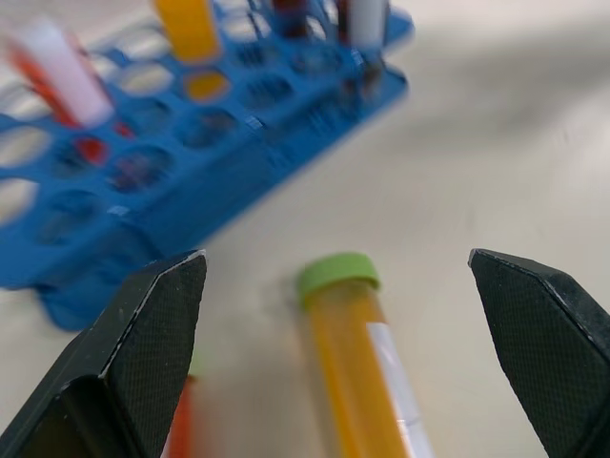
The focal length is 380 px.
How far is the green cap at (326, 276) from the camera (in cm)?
16.1
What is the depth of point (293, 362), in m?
0.16
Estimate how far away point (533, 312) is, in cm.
7.5
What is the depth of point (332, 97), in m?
0.22
